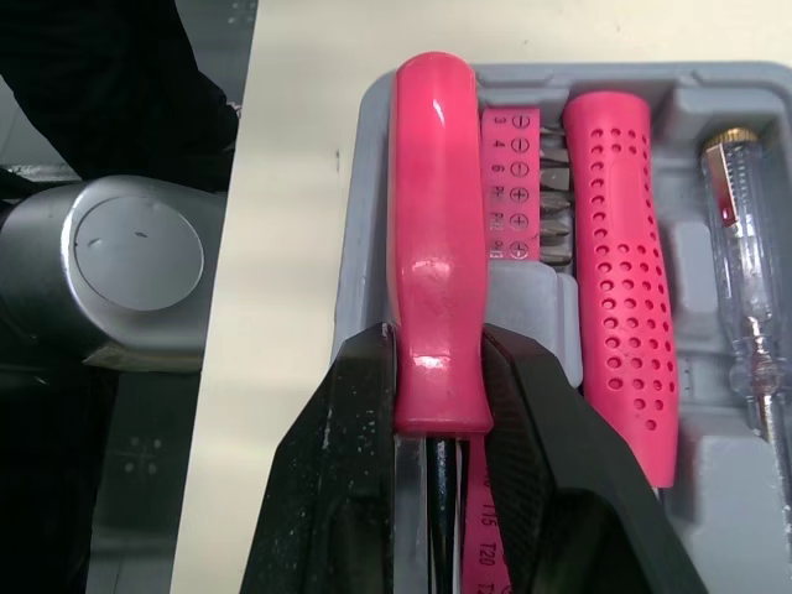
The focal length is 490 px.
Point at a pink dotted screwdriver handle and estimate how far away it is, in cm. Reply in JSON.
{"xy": [625, 309], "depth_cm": 11.3}
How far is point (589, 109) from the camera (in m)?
0.127
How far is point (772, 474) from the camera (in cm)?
10.4
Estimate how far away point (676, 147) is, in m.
0.131
